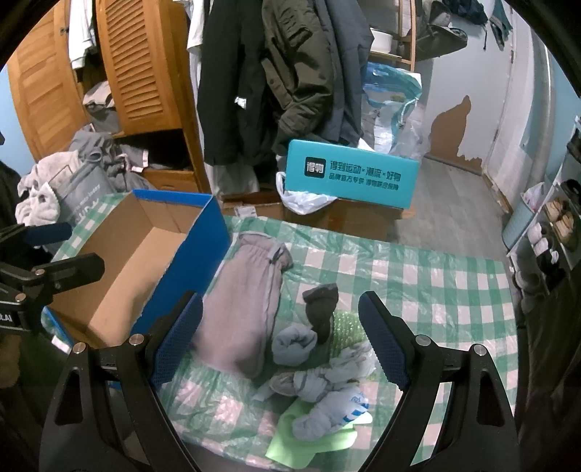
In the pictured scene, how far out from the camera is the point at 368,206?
58.1 cm

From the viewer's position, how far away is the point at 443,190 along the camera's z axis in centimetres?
110.3

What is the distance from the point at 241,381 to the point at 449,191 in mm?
1464

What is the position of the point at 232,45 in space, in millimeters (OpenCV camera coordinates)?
(-132, -509, 434)

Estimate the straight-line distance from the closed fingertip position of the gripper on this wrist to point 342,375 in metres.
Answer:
0.17

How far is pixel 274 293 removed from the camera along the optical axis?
316 millimetres

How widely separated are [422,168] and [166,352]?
163.9cm

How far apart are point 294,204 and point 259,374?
1.417ft

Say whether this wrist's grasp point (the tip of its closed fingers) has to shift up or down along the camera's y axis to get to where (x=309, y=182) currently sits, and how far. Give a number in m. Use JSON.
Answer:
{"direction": "up", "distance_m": 0.171}

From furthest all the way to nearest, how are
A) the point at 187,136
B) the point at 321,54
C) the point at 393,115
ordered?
the point at 187,136
the point at 393,115
the point at 321,54

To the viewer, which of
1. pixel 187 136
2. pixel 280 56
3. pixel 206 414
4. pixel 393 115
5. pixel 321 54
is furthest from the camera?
pixel 187 136

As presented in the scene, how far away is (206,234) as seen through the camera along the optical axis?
321 mm

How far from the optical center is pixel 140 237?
436 mm

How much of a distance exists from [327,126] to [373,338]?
549mm

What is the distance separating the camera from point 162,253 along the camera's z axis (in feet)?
1.35

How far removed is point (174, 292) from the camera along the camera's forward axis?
261 mm

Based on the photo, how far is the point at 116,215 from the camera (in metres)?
0.36

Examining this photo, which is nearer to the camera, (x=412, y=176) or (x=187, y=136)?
(x=412, y=176)

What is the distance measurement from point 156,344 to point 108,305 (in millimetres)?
405

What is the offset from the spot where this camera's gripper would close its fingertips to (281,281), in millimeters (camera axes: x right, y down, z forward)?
(0, 39, 229)

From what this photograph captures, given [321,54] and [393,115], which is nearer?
[321,54]

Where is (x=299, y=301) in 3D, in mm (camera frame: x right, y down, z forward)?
(28, 104, 340)

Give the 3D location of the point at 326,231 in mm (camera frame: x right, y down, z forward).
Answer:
(82, -6, 405)

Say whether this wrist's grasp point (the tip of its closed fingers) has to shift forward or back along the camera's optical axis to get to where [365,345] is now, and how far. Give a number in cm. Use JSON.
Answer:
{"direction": "forward", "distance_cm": 10.6}

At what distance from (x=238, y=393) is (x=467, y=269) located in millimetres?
455

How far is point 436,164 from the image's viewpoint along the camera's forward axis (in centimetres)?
129.5

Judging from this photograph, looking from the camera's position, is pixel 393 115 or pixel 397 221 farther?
pixel 397 221
